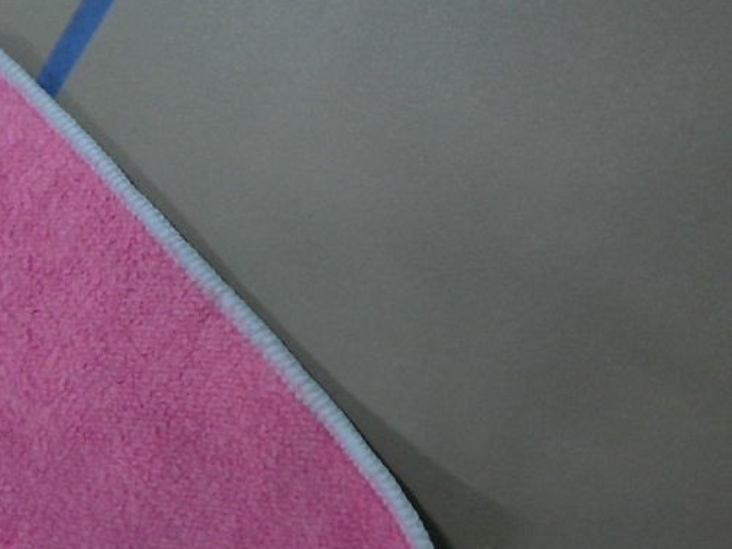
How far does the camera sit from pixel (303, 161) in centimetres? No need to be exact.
19 centimeters

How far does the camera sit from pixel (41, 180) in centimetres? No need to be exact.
21 centimeters

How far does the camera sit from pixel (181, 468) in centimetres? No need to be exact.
20 centimeters

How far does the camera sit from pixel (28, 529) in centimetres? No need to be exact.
21 centimeters

